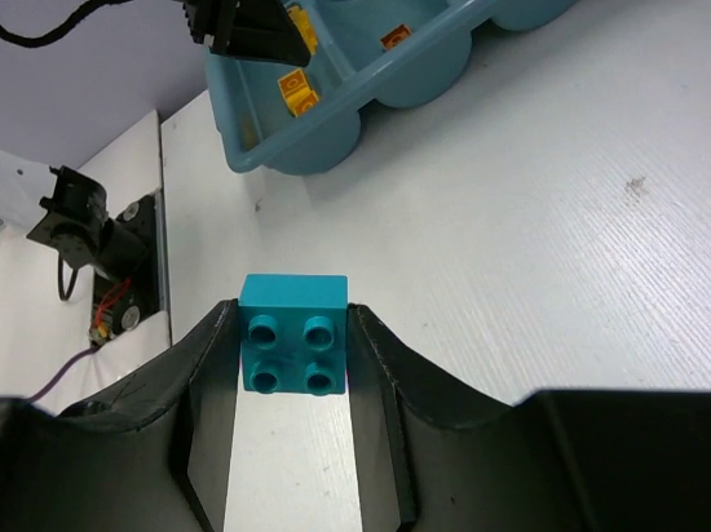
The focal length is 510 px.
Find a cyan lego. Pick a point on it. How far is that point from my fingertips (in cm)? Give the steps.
Where the fingertips would meet: at (293, 313), depth ≈ 14.9 cm
Cyan lego: at (292, 315), depth ≈ 14.3 cm
Forward = object depth - fingertip depth = 14.3 - 14.9 = -0.6 cm
Right of the fingertips ≈ 0.0 cm
Down from the fingertips ≈ 0.0 cm
Distance = sqrt(forward^2 + right^2 + down^2) = sqrt((-0.6)^2 + 0.0^2 + 0.0^2) = 0.6 cm
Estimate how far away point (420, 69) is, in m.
0.444
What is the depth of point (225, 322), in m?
0.125
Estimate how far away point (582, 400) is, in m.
0.034
